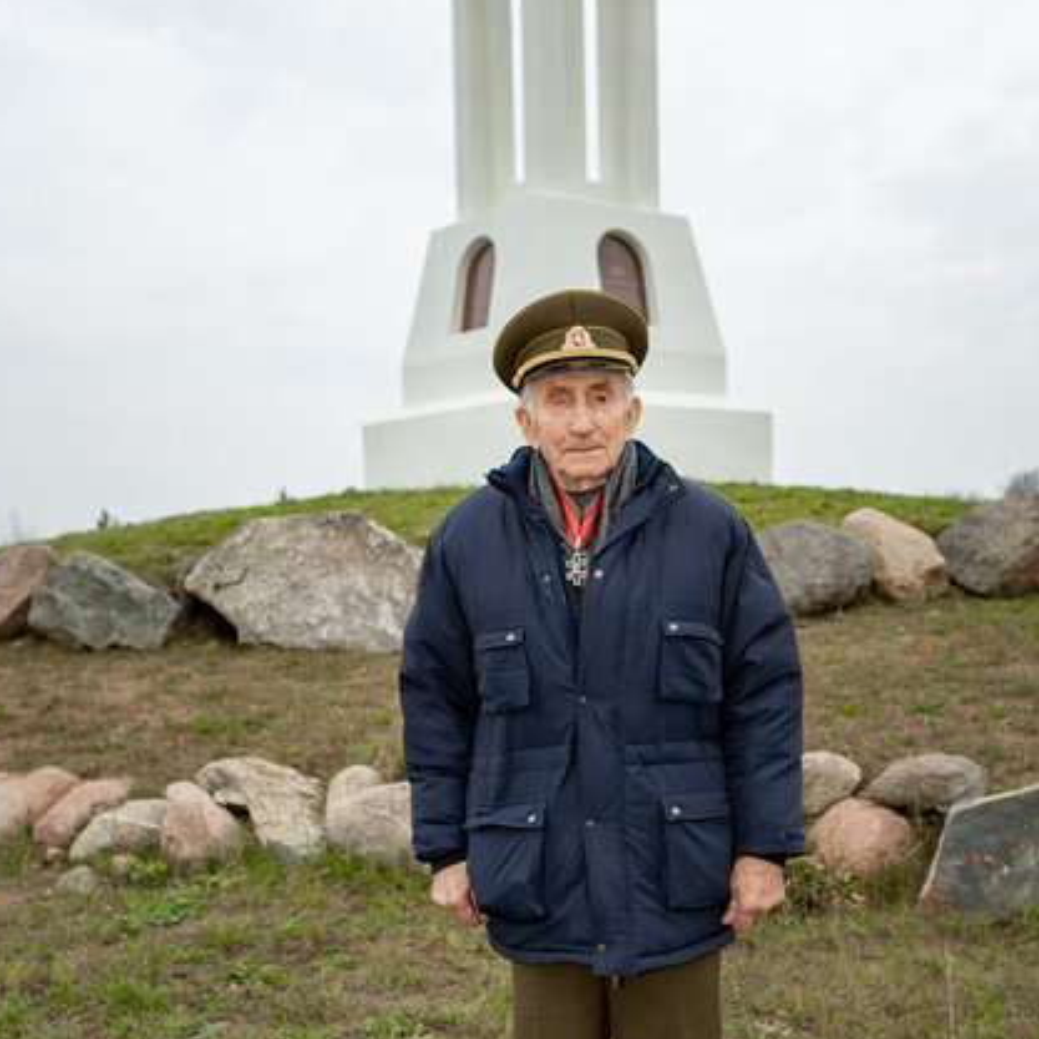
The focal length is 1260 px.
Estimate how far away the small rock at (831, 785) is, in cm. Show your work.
Endpoints: (812, 750), (812, 821)
True size ≈ 30.9 cm
Size in the image = 821 - 750 = 71 px
Depth = focal length · true size / size in the image = 1260 · 30.9 / 71 = 548.4 cm
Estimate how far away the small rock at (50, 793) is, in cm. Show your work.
Endpoints: (74, 774), (29, 824)
True size ≈ 34.6 cm
Size in the image = √((74 - 29)² + (824 - 774)²) = 67 px
Depth = focal length · true size / size in the image = 1260 · 34.6 / 67 = 650.7 cm
